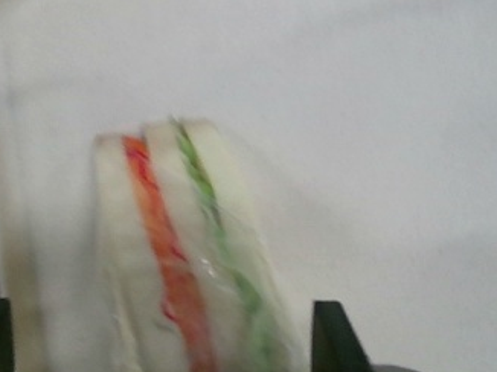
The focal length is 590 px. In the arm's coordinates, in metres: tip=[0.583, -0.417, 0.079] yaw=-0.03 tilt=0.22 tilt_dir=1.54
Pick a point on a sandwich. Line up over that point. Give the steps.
Sandwich: pixel (192, 320)
Spot straight below the gripper: (172, 293)
Error right in the image ≈ 0.006 m
Error up in the image ≈ -0.008 m
Image right, in the arm's axes = (cos(yaw), sin(yaw)) = (cos(-0.03), sin(-0.03)) = (1.000, -0.030)
Image up, in the arm's axes = (-sin(yaw), cos(yaw)) = (0.030, 1.000)
Move = error right * image right + error up * image up = 0.006 * (1.000, -0.030) + (-0.008) * (0.030, 1.000) = (0.006, -0.008) m
Target = tip + move = (0.583, -0.417) + (0.006, -0.008) = (0.589, -0.425) m
Length of the move = sqrt(0.006^2 + (-0.008)^2) = 0.010 m
Lined up to begin with (within 0.02 m)? 0.010 < 0.02, so yes
